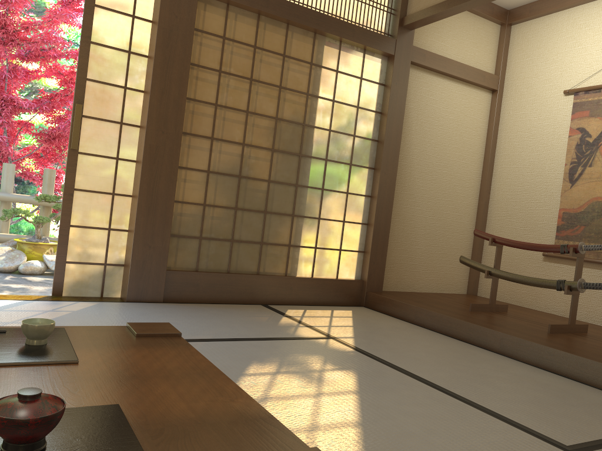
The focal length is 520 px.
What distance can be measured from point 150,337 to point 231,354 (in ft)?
3.89

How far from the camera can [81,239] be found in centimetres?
359

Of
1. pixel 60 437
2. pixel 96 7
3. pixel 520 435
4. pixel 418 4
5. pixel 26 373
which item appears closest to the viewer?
pixel 60 437

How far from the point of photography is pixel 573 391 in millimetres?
2672

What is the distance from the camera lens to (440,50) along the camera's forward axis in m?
4.92

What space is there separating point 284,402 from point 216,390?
3.23ft

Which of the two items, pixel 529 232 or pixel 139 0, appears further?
pixel 529 232

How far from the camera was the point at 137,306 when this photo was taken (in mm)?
3440

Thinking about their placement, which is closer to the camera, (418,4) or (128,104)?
(128,104)

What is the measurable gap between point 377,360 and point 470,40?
3.64m

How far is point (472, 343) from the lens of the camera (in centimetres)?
357

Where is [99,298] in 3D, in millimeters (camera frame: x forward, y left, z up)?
(3626, 1401, -505)

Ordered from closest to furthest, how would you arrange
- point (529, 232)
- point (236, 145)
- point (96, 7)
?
point (96, 7), point (236, 145), point (529, 232)

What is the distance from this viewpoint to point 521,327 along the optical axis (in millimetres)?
3656

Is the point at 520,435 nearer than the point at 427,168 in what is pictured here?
Yes

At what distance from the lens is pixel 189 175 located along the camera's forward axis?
12.5ft

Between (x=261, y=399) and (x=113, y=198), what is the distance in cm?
219

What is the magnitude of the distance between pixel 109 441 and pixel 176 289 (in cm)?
305

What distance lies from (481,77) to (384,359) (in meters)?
3.42

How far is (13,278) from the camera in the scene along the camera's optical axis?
14.9ft

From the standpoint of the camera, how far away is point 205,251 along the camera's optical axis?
3.93 meters

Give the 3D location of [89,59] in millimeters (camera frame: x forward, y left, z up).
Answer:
(3524, 1432, 1126)

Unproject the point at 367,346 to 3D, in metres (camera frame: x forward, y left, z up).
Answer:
(3.10, -0.39, -0.72)
